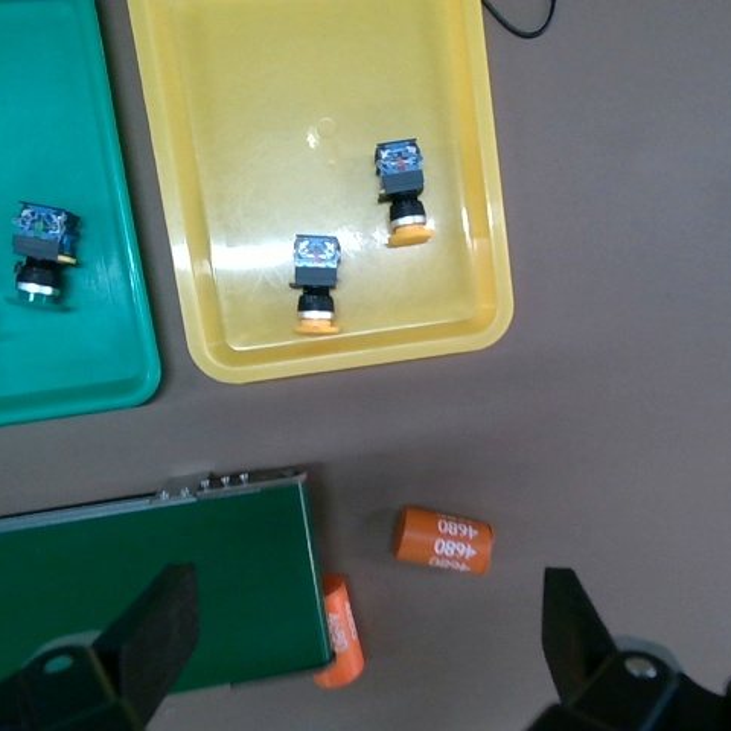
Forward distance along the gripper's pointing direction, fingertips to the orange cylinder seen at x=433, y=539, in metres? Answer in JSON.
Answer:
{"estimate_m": 0.314}
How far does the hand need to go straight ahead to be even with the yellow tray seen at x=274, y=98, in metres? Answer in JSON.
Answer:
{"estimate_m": 0.341}
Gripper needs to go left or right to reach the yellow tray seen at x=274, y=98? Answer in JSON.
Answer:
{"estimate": "left"}
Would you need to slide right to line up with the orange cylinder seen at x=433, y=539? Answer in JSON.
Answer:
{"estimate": true}
